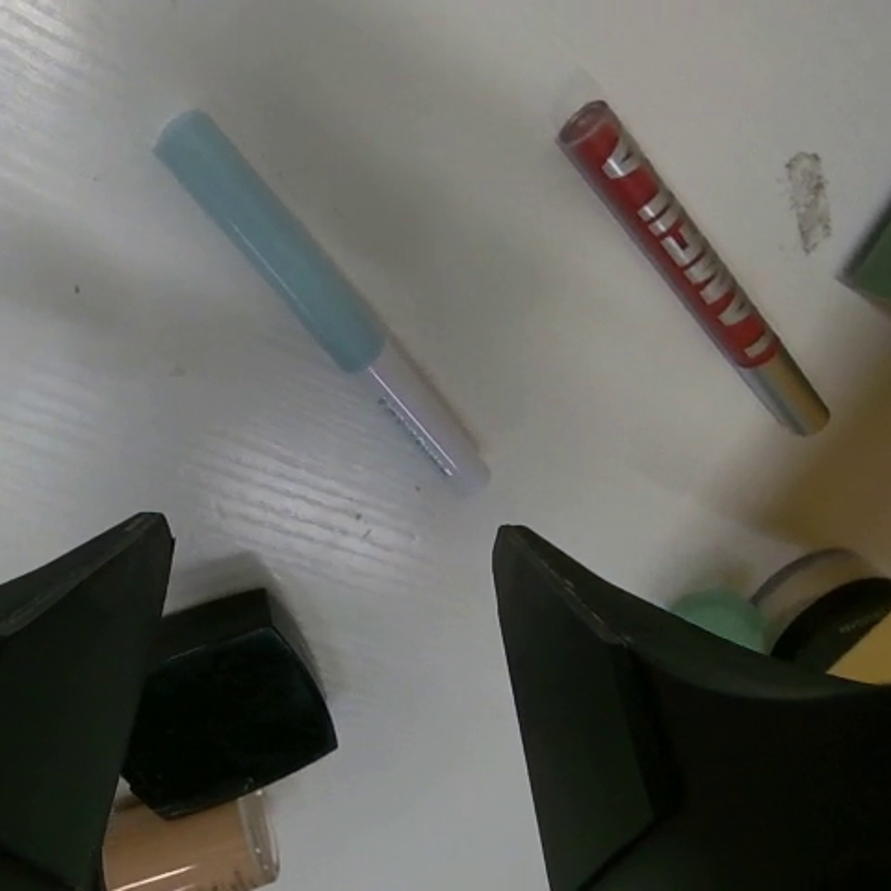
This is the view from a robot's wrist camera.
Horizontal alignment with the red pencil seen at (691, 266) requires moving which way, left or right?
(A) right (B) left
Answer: (A) right
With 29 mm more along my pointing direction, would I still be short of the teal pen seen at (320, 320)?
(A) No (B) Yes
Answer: (B) Yes
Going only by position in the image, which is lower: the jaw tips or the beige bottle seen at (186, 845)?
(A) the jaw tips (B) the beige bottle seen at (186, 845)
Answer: (B) the beige bottle seen at (186, 845)
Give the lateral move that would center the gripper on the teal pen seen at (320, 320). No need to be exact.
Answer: left by 3 mm
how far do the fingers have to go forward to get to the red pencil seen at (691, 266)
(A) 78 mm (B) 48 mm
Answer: (A) 78 mm
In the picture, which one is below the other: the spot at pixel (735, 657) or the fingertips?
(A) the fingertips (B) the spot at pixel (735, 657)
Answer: (B) the spot at pixel (735, 657)
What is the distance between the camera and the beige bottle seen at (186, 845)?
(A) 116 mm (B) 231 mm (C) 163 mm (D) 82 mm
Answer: (B) 231 mm
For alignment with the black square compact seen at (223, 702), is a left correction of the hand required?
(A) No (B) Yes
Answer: (B) Yes
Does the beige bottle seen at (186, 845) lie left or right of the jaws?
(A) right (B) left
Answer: (B) left
